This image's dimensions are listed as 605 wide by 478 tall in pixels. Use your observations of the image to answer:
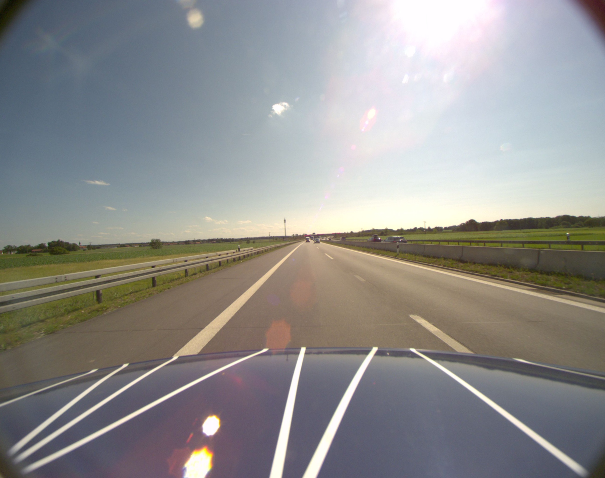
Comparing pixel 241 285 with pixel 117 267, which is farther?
pixel 117 267

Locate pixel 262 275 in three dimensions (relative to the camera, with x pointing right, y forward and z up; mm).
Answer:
(-1942, 9964, -1601)

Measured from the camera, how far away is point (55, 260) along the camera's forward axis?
75.4 meters

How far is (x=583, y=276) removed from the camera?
6.08m

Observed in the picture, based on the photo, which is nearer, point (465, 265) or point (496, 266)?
point (496, 266)

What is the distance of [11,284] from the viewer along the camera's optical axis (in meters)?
27.4

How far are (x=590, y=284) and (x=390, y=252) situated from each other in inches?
516

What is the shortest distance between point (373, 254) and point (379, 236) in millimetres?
23443

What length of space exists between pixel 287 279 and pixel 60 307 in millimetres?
6300

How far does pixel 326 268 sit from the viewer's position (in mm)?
11569

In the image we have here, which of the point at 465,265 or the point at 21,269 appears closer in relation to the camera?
the point at 465,265

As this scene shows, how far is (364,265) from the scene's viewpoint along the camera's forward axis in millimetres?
12271

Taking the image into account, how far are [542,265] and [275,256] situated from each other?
17.8m

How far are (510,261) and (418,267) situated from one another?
151 inches

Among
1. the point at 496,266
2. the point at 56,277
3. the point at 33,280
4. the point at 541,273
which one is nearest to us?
the point at 541,273

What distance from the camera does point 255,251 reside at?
71.2 ft

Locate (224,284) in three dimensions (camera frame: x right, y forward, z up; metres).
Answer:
(-3.01, 8.09, -1.65)

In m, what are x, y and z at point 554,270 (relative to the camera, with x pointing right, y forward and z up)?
(8.02, 6.80, -0.92)

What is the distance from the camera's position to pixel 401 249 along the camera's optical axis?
17.7 metres

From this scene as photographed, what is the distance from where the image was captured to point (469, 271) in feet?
29.8

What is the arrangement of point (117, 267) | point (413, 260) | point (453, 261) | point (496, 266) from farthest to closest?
point (117, 267) > point (413, 260) > point (453, 261) > point (496, 266)

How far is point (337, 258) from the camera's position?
55.7ft

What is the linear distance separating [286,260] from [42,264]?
8375 cm
